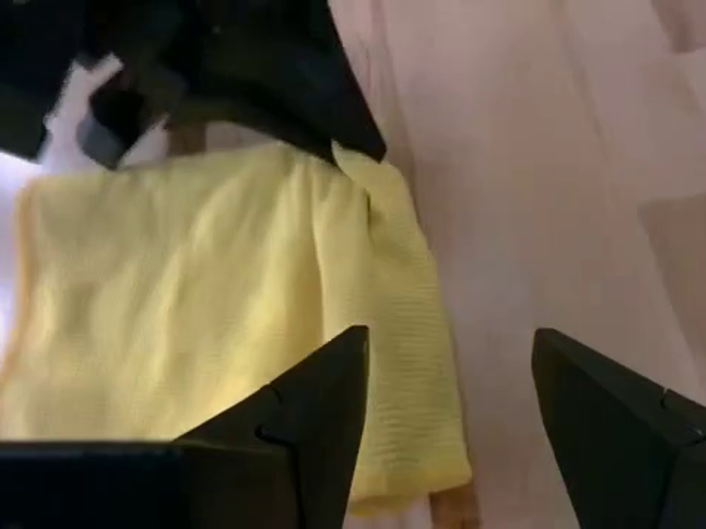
**am i left of the yellow towel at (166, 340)**
No

**How far ahead of the fingertips, along the gripper's axis, is the yellow towel? Reply in plain English.**
The forward distance from the fingertips along the tool axis to the yellow towel is 2.6 inches.

